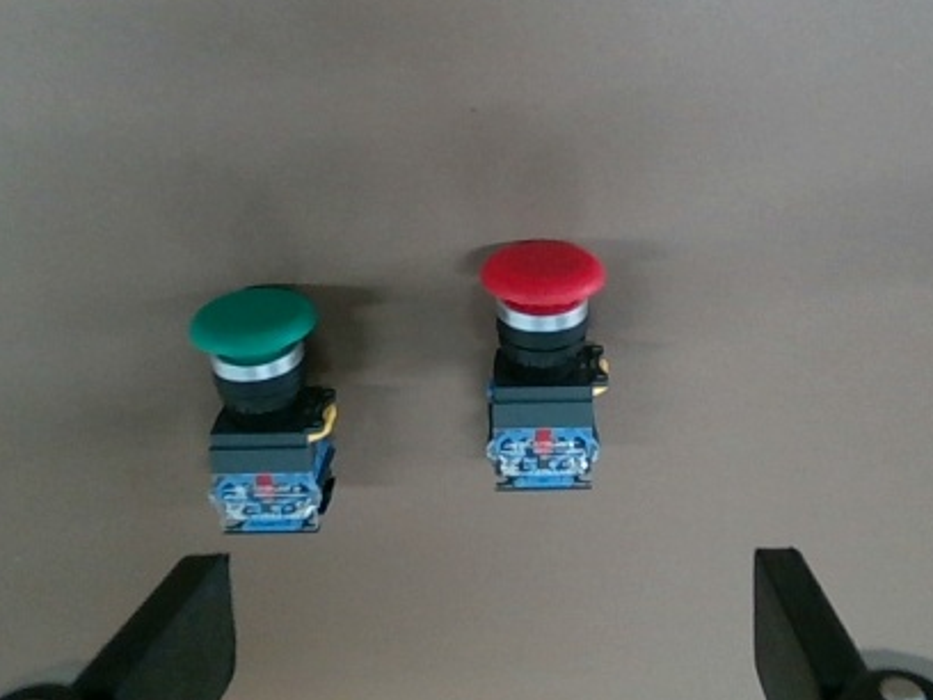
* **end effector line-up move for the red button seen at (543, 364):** Right by 0.9 cm; up by 0.8 cm
